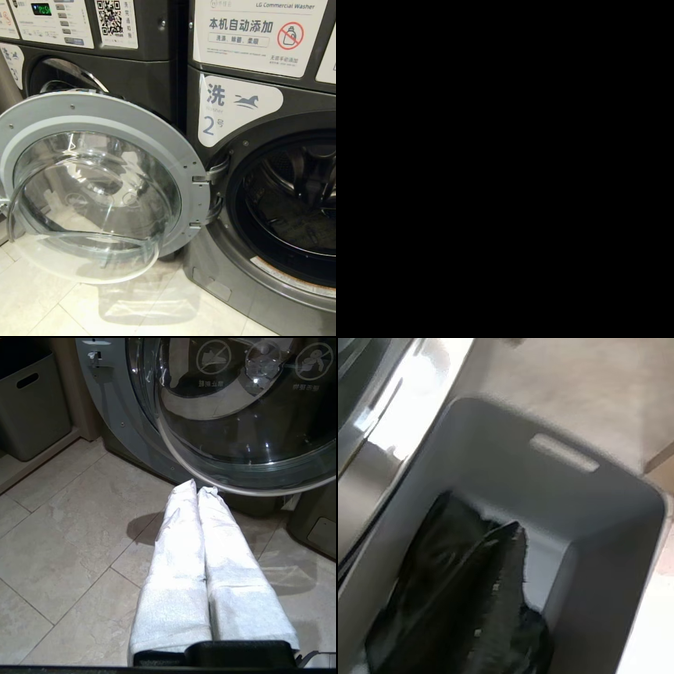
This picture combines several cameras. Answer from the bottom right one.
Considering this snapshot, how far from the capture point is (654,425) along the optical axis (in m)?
0.950

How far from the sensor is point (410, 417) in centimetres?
43.6

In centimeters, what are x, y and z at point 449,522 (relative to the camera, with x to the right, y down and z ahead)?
(-6.5, 2.1, 65.2)

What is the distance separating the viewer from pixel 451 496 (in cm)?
68.2

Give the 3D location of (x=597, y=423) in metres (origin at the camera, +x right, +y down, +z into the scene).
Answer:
(0.165, -0.150, 0.914)

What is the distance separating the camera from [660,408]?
3.162 feet

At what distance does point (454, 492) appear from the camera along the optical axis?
72.5 cm

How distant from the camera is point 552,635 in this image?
714 mm

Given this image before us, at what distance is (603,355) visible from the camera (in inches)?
38.29

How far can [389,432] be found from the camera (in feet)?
1.397

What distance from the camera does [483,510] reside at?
0.768 metres
